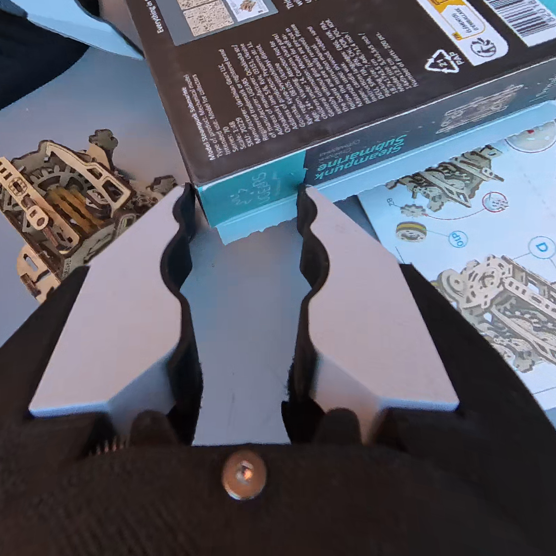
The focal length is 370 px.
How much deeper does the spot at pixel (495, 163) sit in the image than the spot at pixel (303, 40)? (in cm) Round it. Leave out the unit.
4

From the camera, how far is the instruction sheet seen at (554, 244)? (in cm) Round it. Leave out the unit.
17

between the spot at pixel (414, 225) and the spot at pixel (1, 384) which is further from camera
spot at pixel (414, 225)

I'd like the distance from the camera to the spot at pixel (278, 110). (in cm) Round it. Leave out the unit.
12

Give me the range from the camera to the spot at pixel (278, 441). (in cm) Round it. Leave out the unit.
19

